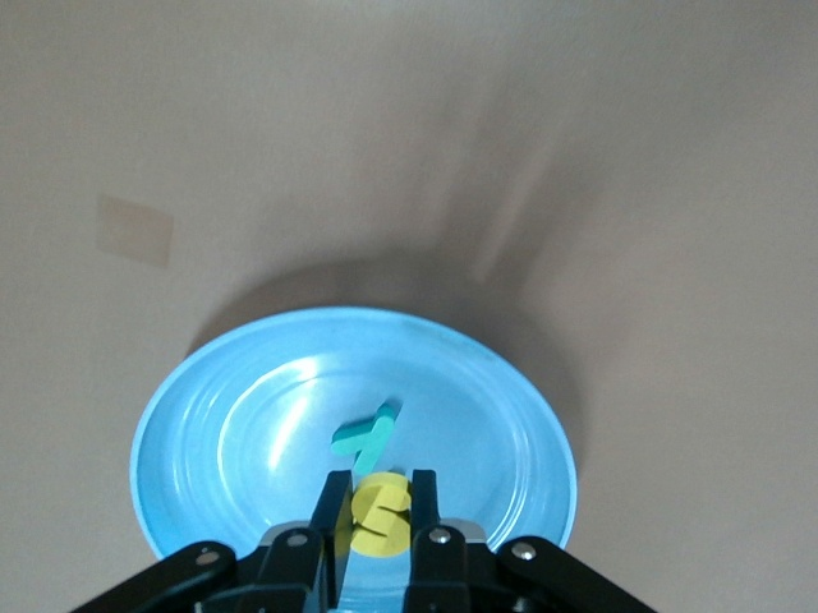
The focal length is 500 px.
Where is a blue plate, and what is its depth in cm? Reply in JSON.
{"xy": [231, 456], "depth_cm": 23.4}
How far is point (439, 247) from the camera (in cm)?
20.1
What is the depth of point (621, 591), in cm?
9.6
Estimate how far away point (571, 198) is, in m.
0.19
